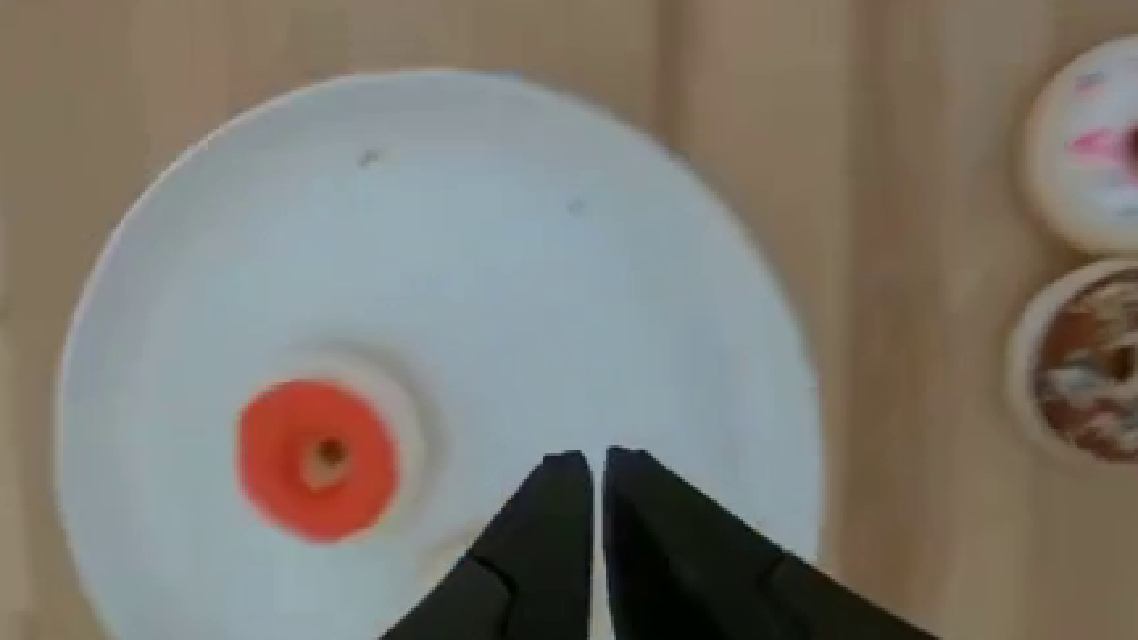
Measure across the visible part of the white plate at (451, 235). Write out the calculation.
Physical size ≈ 19.0 cm
Edge pixels: (56, 431), (771, 274)
Size in pixels = sqrt((771 - 56)^2 + (431 - 274)^2) = 732 px
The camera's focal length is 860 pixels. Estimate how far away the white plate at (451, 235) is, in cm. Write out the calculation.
Depth = focal length * physical size / size in pixels = 860 * 19.0 / 732 = 22.3 cm
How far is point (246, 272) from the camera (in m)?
0.227
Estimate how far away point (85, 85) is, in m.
0.234
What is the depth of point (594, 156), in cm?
20.5
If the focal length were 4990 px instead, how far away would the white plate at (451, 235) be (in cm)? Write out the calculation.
Depth = focal length * physical size / size in pixels = 4990 * 19.0 / 732 = 129.5 cm
